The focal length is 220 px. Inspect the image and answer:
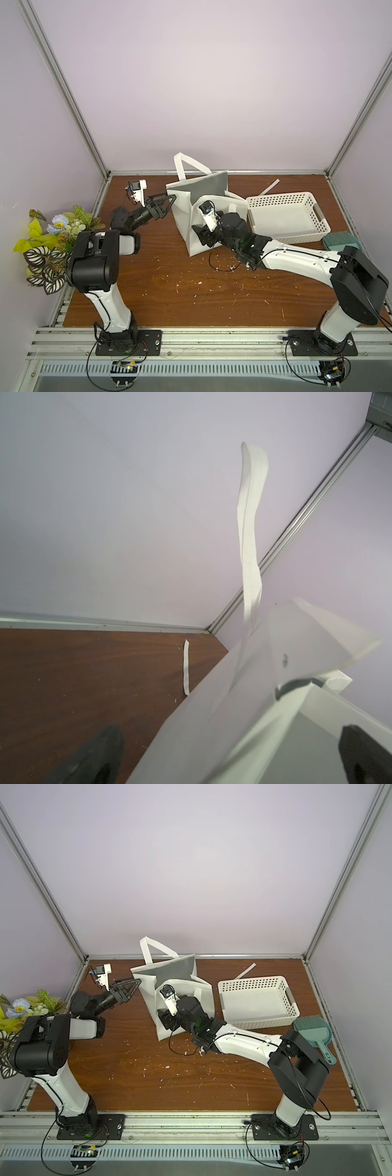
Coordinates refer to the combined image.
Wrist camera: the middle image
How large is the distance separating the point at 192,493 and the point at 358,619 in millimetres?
611

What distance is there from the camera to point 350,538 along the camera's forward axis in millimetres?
675

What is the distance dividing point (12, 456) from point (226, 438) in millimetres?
322

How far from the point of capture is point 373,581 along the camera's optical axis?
61.7cm

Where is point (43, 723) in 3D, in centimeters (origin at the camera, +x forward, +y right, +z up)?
(27.5, -17.2, -14.6)

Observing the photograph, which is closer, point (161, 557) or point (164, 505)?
point (164, 505)

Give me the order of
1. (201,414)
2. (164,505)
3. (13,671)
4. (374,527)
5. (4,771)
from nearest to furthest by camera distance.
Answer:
(4,771) → (13,671) → (201,414) → (164,505) → (374,527)

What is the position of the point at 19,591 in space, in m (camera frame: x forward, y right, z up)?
(0.380, -0.261, -0.006)

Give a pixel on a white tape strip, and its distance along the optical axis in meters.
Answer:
[186, 667], 0.533 meters

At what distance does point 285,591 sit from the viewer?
2.524 ft

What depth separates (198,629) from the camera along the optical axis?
2.573ft

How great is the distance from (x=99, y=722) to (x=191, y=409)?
1.483 feet

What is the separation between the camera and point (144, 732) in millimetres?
331

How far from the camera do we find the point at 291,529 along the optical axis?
0.776 m

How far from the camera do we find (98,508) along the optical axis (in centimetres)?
37.9

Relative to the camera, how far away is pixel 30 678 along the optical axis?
31.2 centimetres

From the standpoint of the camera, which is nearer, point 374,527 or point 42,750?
point 42,750

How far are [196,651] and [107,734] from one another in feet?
1.845
